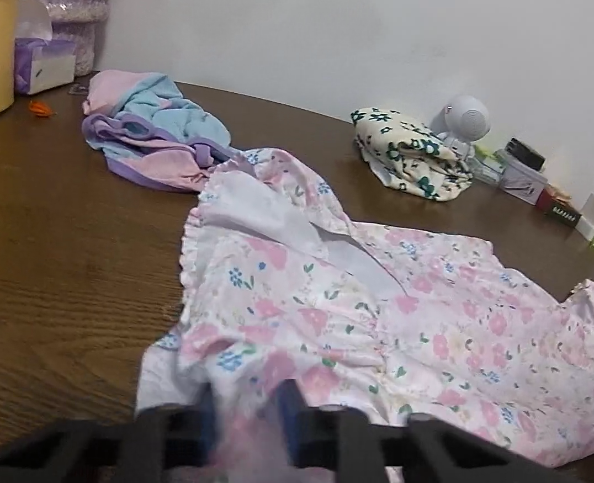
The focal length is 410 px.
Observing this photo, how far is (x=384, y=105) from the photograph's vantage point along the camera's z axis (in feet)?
2.286

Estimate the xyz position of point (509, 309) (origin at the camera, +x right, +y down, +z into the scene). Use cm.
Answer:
(17.7, 5.1, 30.5)

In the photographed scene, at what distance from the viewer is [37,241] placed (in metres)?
0.224

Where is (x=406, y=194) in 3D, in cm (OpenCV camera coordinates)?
(13.1, -5.8, 48.1)

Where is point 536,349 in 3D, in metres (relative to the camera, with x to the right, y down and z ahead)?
(0.194, 0.078, 0.279)

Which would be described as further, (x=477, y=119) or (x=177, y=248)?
(x=477, y=119)

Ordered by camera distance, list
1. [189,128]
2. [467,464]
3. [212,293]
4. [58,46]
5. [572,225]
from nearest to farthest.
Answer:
1. [467,464]
2. [212,293]
3. [189,128]
4. [58,46]
5. [572,225]

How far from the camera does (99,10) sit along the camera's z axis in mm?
500

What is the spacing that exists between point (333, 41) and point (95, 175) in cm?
48.5

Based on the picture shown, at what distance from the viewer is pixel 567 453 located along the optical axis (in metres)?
0.195

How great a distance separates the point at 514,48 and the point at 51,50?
75.9cm

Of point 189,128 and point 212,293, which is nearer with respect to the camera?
point 212,293

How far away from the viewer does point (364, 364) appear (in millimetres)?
187

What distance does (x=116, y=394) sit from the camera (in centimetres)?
16.0

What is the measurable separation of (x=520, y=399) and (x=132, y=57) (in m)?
0.717

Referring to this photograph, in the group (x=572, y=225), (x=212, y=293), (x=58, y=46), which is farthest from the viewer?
(x=572, y=225)

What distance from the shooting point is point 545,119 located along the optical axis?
0.704 metres

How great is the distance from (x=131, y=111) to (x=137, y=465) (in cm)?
37.3

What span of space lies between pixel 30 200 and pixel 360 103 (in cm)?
57.4

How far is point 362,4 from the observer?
59.8cm

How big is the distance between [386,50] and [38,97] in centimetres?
54.3

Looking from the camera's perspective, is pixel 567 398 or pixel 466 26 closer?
pixel 567 398

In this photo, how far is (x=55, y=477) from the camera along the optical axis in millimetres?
54
